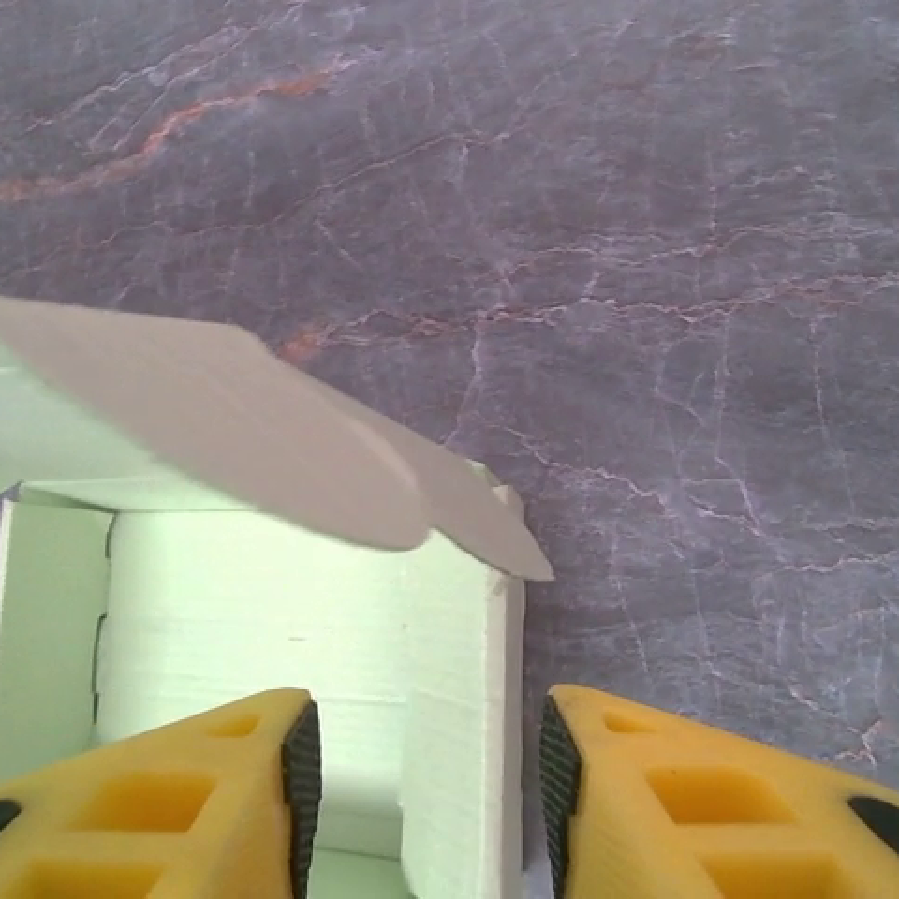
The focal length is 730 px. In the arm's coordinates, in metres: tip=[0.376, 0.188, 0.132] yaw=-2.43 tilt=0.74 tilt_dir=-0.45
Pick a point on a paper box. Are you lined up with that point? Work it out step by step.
Paper box: pixel (223, 532)
Spot straight below the gripper: (572, 656)
Offset right in the image ≈ -0.111 m
Offset up in the image ≈ 0.037 m
Image right, in the arm's axes = (cos(yaw), sin(yaw)) = (cos(-2.43), sin(-2.43)) = (-0.757, -0.653)
Image up, in the arm's axes = (-sin(yaw), cos(yaw)) = (0.653, -0.757)
Move = offset right × image right + offset up × image up = -0.111 × (-0.757, -0.653) + 0.037 × (0.653, -0.757) = (0.108, 0.044) m
Goal = tip + move = (0.376, 0.188) + (0.108, 0.044) = (0.484, 0.232) m
Length of the move = √(0.108² + 0.044²) = 0.117 m
Lined up (within 0.02 m)? 0.117 ≥ 0.02, so no
